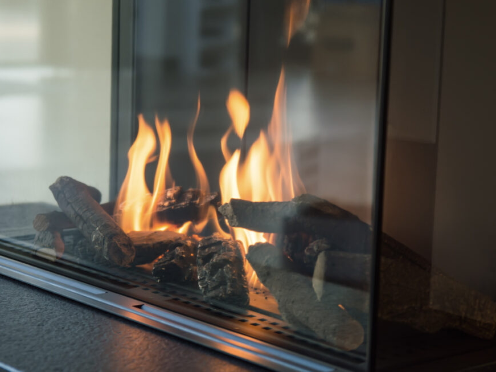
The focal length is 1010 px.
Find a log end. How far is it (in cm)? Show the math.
Position in the image: (348, 335)
Endpoints: (336, 344), (361, 325)
Span in the image = √((361 − 336)² + (344 − 325)²) = 31 px
Real span ≈ 3.6 cm
Depth = focal length × real span ÷ span in the image = 1010 × 3.6 ÷ 31 = 117.3 cm
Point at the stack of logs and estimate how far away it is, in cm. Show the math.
Position in the image: (286, 268)
Endpoints: (37, 215), (495, 310)
Span in the image = √((495 − 37)² + (310 − 215)²) = 468 px
Real span ≈ 56.1 cm
Depth = focal length × real span ÷ span in the image = 1010 × 56.1 ÷ 468 = 121.1 cm
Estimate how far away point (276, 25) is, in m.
1.228
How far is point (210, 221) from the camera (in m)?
1.319
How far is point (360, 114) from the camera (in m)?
1.128
